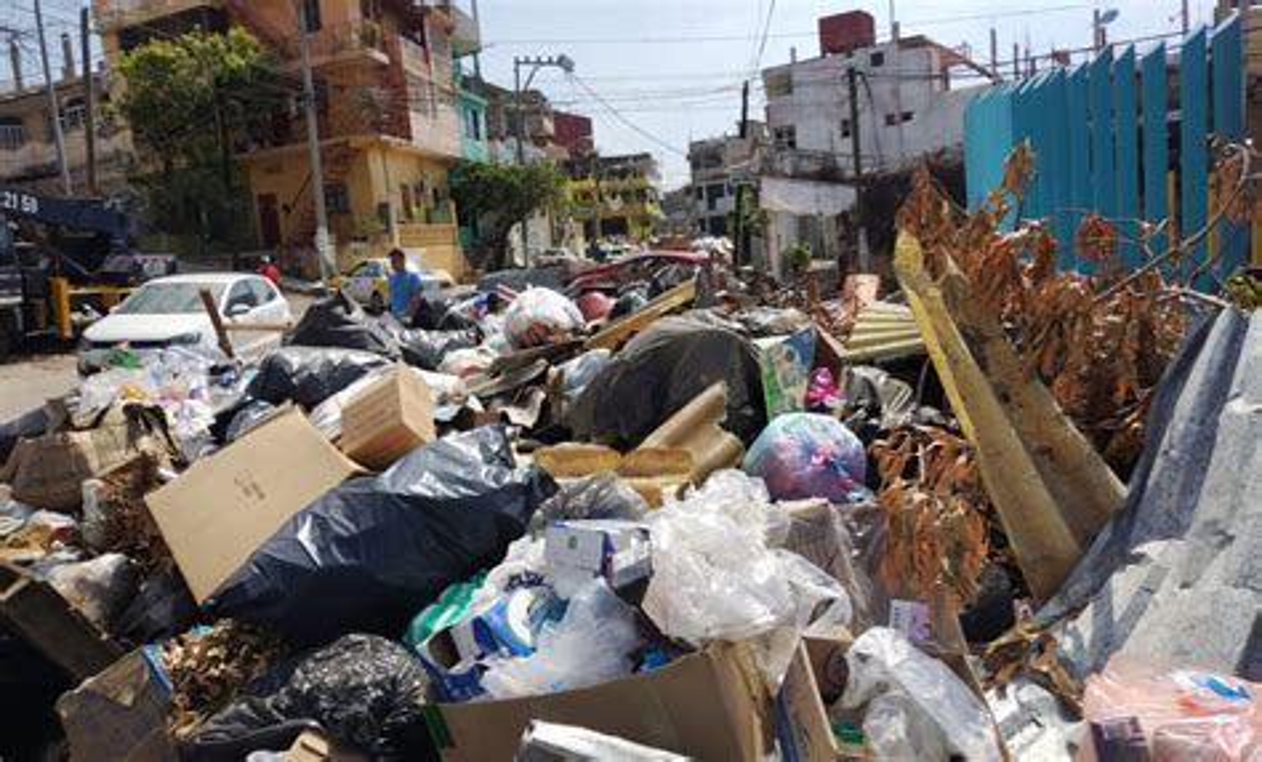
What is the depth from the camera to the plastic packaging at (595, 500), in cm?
293.2
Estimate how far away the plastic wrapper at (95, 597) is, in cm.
332.2
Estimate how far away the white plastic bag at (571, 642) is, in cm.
226.4
